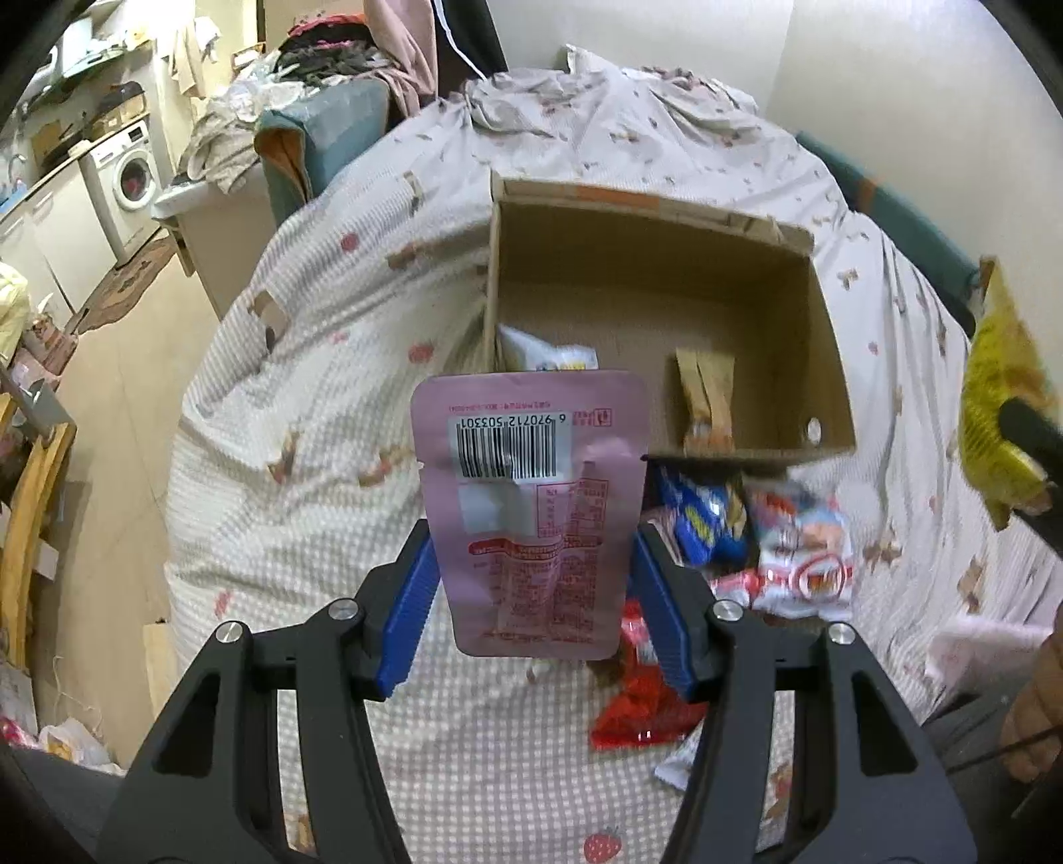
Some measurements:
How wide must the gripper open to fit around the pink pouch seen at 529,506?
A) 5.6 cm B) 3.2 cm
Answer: A
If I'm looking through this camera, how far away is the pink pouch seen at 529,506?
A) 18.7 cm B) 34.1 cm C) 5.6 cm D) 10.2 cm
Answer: D
